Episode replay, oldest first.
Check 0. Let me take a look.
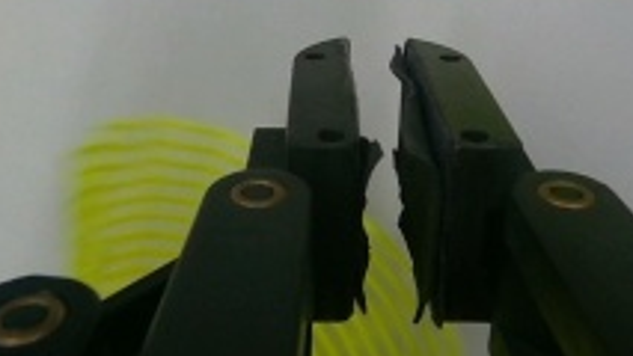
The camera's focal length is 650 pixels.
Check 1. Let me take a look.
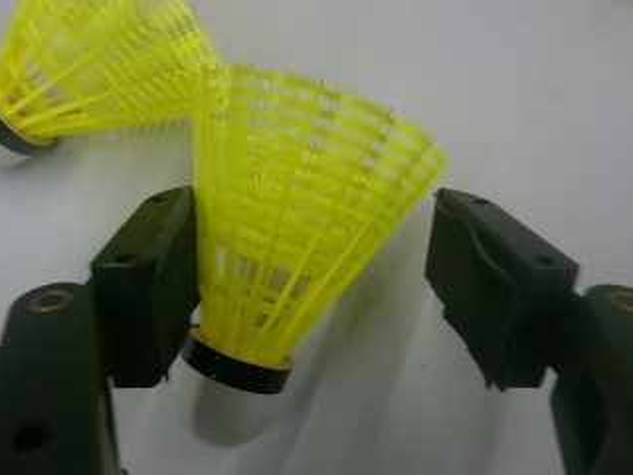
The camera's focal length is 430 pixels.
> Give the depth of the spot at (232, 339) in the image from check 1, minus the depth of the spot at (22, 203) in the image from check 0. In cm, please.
-6.1
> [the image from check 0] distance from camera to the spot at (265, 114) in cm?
14.1
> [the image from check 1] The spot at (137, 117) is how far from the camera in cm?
12.7
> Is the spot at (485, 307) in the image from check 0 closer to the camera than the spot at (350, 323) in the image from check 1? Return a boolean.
True
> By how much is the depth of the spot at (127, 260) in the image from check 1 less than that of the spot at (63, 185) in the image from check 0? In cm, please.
7.7
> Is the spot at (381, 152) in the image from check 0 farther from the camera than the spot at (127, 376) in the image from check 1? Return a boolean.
True
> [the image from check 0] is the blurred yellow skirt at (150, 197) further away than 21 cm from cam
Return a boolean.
False
